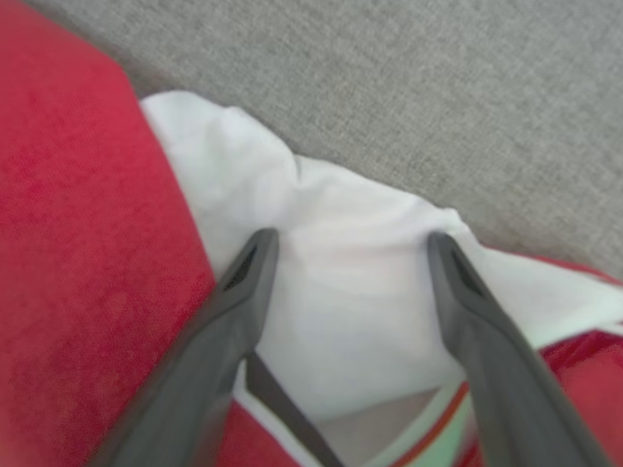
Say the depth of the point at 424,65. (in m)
0.093 meters
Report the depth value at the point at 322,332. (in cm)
10.4 centimeters
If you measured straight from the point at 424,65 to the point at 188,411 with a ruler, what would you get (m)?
0.091 meters
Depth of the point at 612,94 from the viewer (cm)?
9.3 centimeters
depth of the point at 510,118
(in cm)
9.5 centimeters
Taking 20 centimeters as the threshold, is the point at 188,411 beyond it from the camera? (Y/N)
N
